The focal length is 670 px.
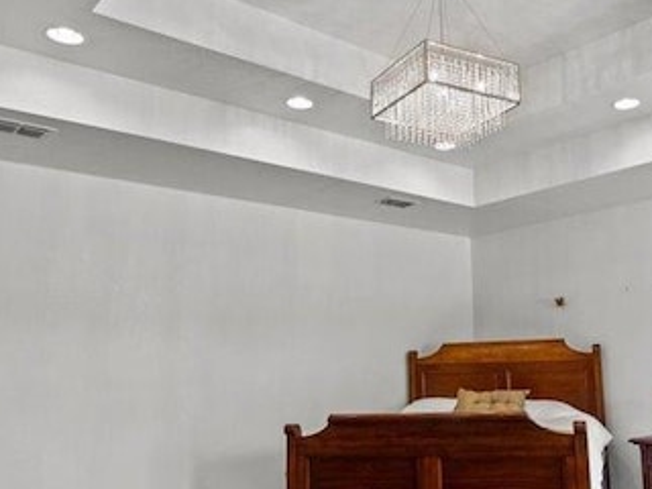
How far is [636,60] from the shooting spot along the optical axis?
3488mm

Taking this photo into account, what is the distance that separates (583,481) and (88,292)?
3.15 meters

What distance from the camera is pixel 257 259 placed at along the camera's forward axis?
5.21 m

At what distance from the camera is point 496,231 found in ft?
20.2

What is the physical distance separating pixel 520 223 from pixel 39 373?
386 centimetres

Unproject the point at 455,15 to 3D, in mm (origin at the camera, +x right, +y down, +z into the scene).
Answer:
(684, -1192, 3470)

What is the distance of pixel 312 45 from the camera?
3.70 meters

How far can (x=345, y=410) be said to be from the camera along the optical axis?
540 centimetres

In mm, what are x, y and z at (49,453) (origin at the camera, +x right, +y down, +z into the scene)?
(-1566, 1221, 4216)

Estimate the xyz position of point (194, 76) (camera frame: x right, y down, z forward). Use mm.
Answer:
(-665, -885, 3749)

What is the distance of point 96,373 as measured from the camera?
4442 mm

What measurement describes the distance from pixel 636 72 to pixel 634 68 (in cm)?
3

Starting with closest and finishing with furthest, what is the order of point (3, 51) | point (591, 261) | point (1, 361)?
point (3, 51), point (1, 361), point (591, 261)

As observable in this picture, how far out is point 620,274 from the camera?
16.7ft

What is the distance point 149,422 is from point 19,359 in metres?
0.86

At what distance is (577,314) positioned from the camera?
17.6ft

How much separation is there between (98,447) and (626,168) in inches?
149

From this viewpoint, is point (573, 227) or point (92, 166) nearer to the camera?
point (92, 166)

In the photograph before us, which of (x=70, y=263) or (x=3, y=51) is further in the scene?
(x=70, y=263)

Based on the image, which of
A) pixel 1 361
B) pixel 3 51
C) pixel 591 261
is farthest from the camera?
pixel 591 261

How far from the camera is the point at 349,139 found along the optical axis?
4657mm

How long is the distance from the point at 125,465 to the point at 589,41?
3.81 meters

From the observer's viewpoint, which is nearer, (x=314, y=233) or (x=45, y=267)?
(x=45, y=267)
